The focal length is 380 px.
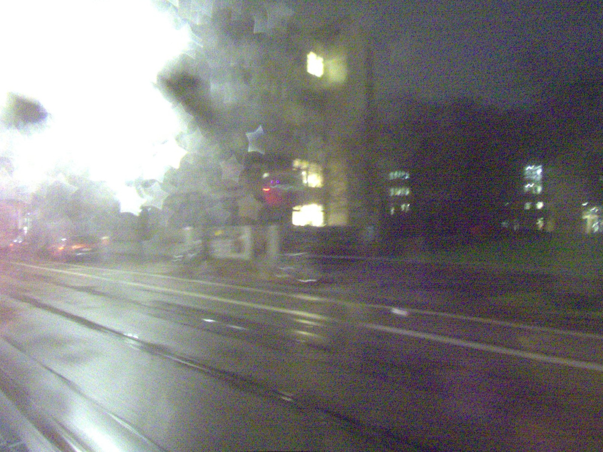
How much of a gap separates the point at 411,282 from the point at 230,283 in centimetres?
550

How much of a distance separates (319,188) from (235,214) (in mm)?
23386

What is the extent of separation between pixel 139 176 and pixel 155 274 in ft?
111

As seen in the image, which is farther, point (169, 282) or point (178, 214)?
point (178, 214)

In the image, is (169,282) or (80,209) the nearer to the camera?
(169,282)

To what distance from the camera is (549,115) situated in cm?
736

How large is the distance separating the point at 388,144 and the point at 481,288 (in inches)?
446

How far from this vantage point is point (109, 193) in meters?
50.1

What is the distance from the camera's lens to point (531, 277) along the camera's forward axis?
11359 mm

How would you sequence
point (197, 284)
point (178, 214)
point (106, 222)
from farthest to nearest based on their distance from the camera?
1. point (106, 222)
2. point (178, 214)
3. point (197, 284)

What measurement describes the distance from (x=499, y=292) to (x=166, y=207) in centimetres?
3721

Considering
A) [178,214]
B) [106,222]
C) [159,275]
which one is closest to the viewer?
[159,275]

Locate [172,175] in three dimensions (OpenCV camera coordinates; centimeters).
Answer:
(-1375, -525, 3952)

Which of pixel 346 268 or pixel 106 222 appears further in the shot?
pixel 106 222

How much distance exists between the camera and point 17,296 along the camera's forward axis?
29.3 ft

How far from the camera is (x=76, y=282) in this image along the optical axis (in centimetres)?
1164

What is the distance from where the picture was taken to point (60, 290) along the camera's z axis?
32.6 ft

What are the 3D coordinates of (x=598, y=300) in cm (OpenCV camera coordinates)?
(565, 137, 745)

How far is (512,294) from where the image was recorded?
817cm

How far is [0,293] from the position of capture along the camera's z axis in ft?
30.7

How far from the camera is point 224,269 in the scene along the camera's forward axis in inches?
521

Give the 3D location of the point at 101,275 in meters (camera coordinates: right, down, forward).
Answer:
(-7.55, 1.82, 13.89)

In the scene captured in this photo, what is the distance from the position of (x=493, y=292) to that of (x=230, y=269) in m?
8.09
